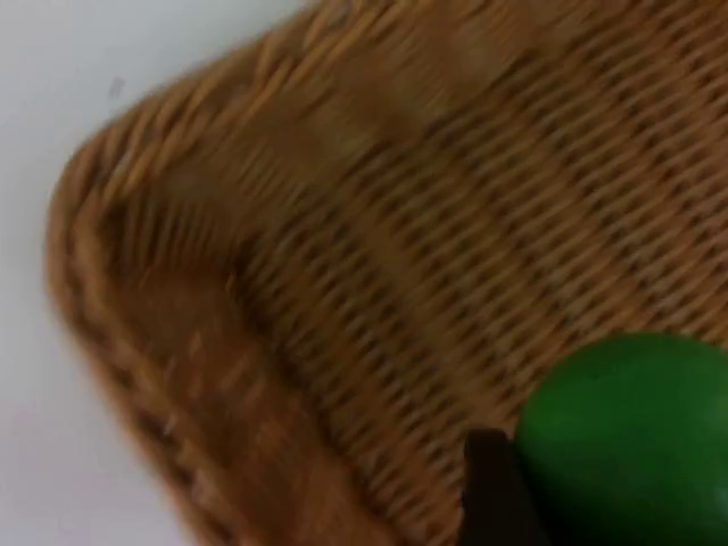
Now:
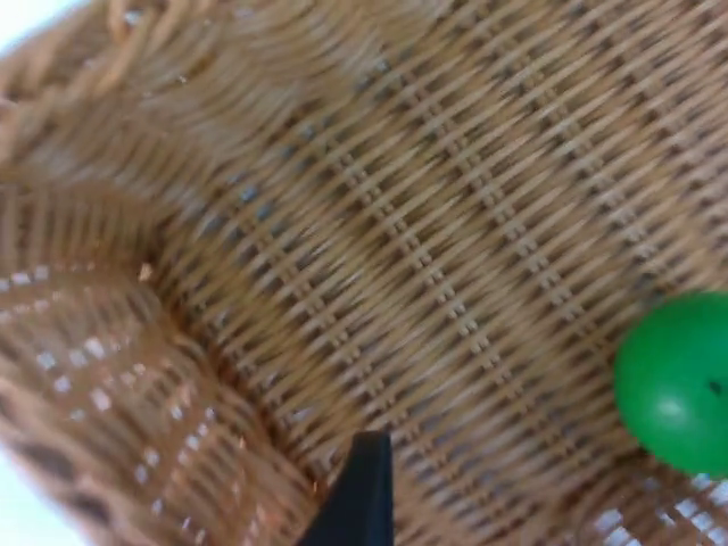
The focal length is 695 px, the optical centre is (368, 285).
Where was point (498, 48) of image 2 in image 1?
[540, 109]
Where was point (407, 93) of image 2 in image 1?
[465, 141]
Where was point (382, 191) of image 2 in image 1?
[438, 222]
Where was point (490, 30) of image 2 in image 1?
[534, 94]
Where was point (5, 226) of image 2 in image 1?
[147, 226]
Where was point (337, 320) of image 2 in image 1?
[392, 329]
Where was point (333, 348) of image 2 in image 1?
[388, 354]
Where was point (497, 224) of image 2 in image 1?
[534, 256]
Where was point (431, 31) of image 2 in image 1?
[488, 91]
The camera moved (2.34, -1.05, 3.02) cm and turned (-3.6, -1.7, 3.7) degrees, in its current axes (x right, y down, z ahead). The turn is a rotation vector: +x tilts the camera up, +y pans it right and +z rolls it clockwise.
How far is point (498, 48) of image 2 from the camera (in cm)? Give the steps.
In image 1: (540, 109)
Lens distortion: small
Without the rotation = (540, 109) rotated by (3.6, 1.7, -3.7) degrees = (552, 48)
Shift in x = 552 - 498 = 54 px
Pixels from centre = 552 - 368 = 184 px
Depth = (focal length · move right - pixels from centre · move ahead) / shift = (695 · 2.34 - 184 · 3.02) / 54 = (1626.3 - 555.68) / 54 = 1070.62 / 54 = 19.8 cm
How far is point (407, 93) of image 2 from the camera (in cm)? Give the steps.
In image 1: (465, 141)
Lens distortion: small
Without the rotation = (465, 141) rotated by (3.6, 1.7, -3.7) degrees = (477, 87)
Shift in x = 477 - 407 = 70 px
Pixels from centre = 477 - 368 = 109 px
Depth = (focal length · move right - pixels from centre · move ahead) / shift = (695 · 2.34 - 109 · 3.02) / 70 = (1626.3 - 329.18) / 70 = 1297.12 / 70 = 18.5 cm
